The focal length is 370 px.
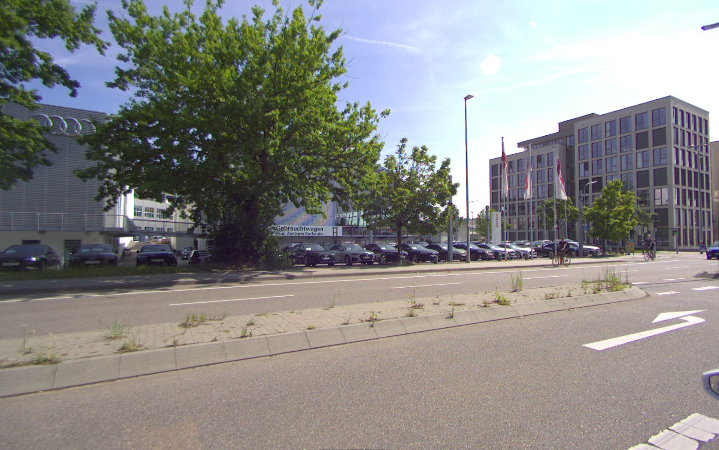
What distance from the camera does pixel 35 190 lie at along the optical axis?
1098 inches

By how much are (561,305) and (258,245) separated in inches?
539

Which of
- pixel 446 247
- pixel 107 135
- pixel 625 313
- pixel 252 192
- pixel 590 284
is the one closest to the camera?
pixel 625 313

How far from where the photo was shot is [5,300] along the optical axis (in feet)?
28.2

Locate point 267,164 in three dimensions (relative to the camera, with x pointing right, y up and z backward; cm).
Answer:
(-529, 341, -2073)

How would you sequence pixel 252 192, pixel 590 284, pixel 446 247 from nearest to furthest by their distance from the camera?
pixel 590 284, pixel 252 192, pixel 446 247

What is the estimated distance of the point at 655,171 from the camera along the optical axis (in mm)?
67433

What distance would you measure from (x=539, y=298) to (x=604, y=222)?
31922mm

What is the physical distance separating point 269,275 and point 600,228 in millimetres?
32541

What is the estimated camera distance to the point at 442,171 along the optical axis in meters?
21.2

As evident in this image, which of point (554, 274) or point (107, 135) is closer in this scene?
point (554, 274)

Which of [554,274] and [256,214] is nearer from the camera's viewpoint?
[554,274]

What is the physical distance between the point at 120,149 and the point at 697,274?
22.7 m

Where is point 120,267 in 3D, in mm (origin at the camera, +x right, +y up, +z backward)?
(-9649, -1512, -14714)

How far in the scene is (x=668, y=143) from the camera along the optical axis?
66141mm

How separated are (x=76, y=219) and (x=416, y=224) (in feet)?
88.1

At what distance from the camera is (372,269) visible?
17130 mm

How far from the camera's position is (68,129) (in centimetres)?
2900

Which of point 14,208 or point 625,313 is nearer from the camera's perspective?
point 625,313

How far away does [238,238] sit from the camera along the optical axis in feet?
57.6

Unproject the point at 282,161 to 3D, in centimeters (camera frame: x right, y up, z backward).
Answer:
(-348, 278, -1615)

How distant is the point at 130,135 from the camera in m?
14.5

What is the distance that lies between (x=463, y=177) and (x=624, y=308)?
1672cm
